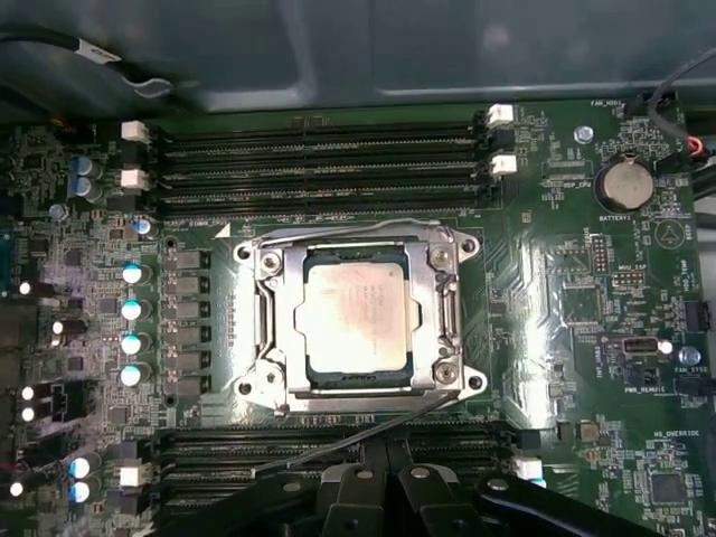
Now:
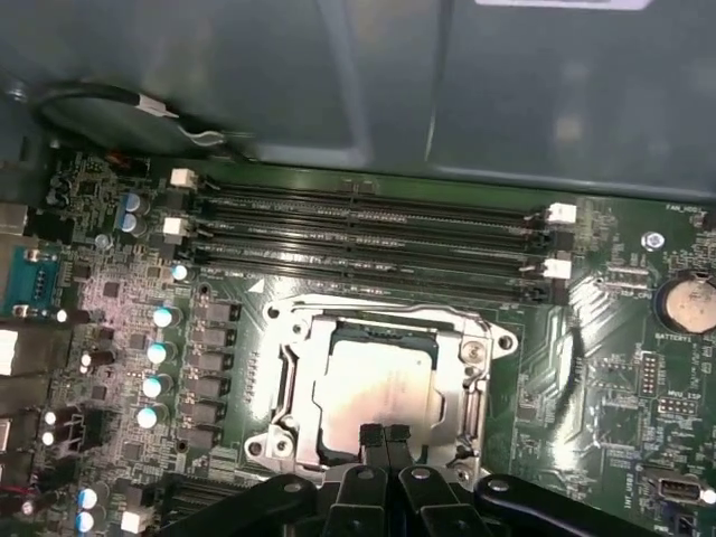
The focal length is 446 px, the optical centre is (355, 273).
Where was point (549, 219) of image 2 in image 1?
[490, 122]
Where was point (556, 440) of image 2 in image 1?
[528, 328]
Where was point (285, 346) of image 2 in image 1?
[260, 281]
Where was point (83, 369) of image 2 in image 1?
[55, 342]
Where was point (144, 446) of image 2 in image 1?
[132, 408]
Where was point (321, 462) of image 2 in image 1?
[312, 387]
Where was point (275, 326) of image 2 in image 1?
[247, 265]
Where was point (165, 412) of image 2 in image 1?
[148, 370]
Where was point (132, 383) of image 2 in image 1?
[110, 347]
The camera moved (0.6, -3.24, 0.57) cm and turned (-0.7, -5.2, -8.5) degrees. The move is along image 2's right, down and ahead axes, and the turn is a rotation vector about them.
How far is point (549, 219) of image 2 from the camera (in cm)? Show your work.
Same point in image 1: (490, 122)
Lens distortion: small
With the camera's turn undone = (490, 122) rotated by (0.7, 5.2, 8.5) degrees = (559, 136)
Parallax in y = 136 - 219 = -83 px
Pixels from centre = 136 - 273 = -137 px
Depth = (focal length · move down - pixels from centre · move ahead) / parallax = (446 · (-3.24) - (-137) · 0.57) / (-83) = (-1445.04 - (-78.09)) / (-83) = -1366.95 / (-83) = 16.5 cm
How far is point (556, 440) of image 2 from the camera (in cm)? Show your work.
Same point in image 1: (528, 328)
Lens distortion: small
With the camera's turn undone = (528, 328) rotated by (0.7, 5.2, 8.5) degrees = (566, 354)
Parallax in y = 354 - 440 = -86 px
Pixels from centre = 354 - 273 = 81 px
Depth = (focal length · move down - pixels from centre · move ahead) / parallax = (446 · (-3.24) - 81 · 0.57) / (-86) = (-1445.04 - 46.17) / (-86) = -1491.21 / (-86) = 17.3 cm
